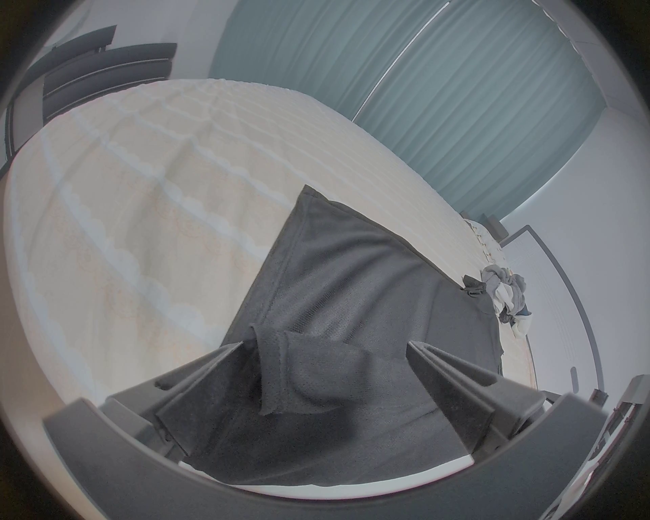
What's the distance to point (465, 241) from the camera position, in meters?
0.686 meters
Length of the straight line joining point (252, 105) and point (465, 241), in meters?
0.966 meters
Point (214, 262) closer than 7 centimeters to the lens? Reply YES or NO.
NO
